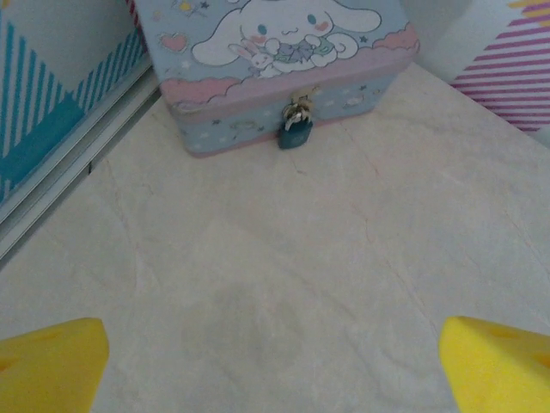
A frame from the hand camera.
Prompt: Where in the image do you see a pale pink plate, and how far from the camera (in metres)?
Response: can't see any pale pink plate

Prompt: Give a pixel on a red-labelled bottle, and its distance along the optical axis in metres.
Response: not found

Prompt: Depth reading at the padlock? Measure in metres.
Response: 0.255

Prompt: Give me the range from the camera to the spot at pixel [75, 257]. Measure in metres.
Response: 0.242

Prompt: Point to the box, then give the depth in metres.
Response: [232, 112], 0.214 metres

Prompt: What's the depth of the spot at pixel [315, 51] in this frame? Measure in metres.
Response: 0.216

